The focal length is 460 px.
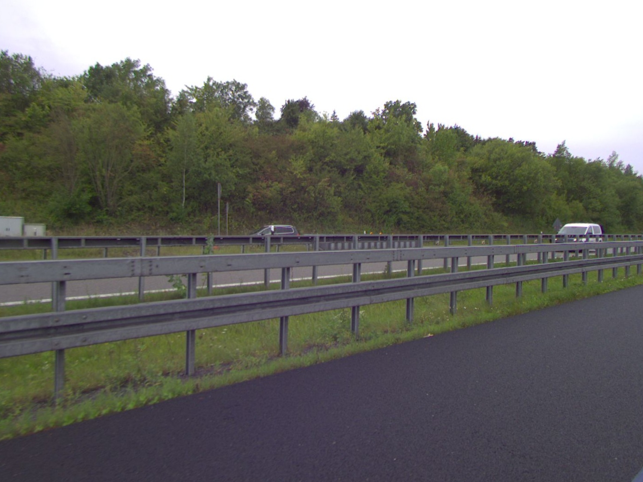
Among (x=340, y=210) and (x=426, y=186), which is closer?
(x=340, y=210)

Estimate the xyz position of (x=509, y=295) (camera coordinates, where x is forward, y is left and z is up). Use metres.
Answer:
(10.36, -4.13, -1.15)

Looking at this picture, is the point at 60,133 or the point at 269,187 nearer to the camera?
the point at 60,133

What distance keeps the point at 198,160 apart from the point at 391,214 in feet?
65.7

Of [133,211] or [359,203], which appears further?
[359,203]

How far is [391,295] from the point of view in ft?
22.0

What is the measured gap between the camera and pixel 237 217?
130ft

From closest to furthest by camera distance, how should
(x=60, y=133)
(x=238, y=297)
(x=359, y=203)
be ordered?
(x=238, y=297), (x=60, y=133), (x=359, y=203)

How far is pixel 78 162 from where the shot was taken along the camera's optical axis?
33.6 meters

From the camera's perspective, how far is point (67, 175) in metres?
34.0

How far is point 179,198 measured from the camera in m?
38.6

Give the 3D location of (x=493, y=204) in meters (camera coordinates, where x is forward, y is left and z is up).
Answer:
(59.61, -21.83, 4.49)

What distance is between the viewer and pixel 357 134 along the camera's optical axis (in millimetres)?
47804

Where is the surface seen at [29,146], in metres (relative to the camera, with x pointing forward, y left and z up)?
(36.64, 24.08, 7.50)

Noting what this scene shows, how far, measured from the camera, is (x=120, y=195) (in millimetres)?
36029

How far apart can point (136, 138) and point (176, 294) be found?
1337 inches

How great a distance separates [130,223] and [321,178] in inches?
720

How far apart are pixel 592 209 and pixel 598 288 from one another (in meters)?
71.4

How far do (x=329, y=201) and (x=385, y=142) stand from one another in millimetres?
12875

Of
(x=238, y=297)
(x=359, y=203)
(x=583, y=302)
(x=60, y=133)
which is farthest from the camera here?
(x=359, y=203)

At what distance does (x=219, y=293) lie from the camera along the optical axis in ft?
28.3

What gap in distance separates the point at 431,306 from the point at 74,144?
3298cm

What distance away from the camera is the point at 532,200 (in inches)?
2369
